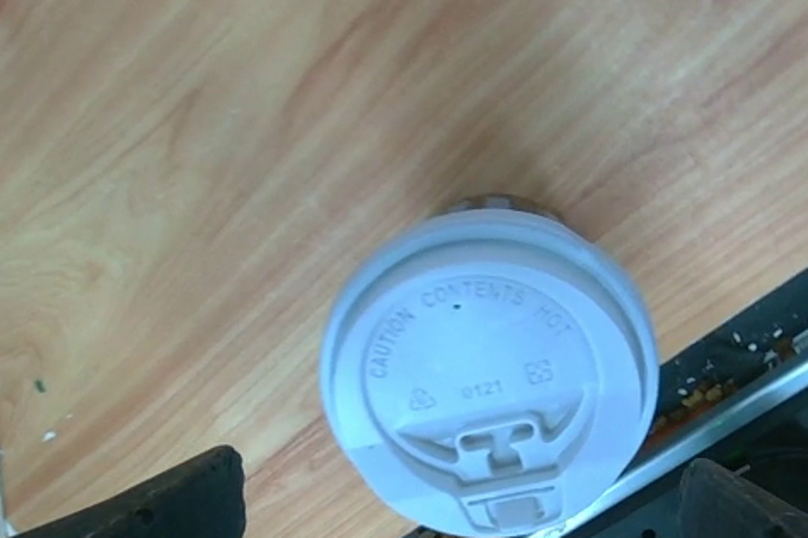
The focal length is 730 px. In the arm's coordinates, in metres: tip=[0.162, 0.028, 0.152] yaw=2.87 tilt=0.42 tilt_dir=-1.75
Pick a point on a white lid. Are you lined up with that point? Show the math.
White lid: pixel (488, 353)
Where the gripper would land: (472, 381)
Gap right in the image ≈ 0.004 m
Gap up in the image ≈ 0.007 m
Image right, in the arm's axes = (cos(yaw), sin(yaw)) = (cos(2.87), sin(2.87)) = (-0.963, 0.268)
Image up, in the arm's axes = (-sin(yaw), cos(yaw)) = (-0.268, -0.963)
Move = gap right * image right + gap up * image up = 0.004 * (-0.963, 0.268) + 0.007 * (-0.268, -0.963) = (-0.006, -0.006) m
New position = tip + move = (0.162, 0.028) + (-0.006, -0.006) = (0.156, 0.022) m
Length of the move = sqrt((-0.006)^2 + (-0.006)^2) = 0.008 m
Lined up (within 0.02 m)? 0.008 < 0.02, so yes
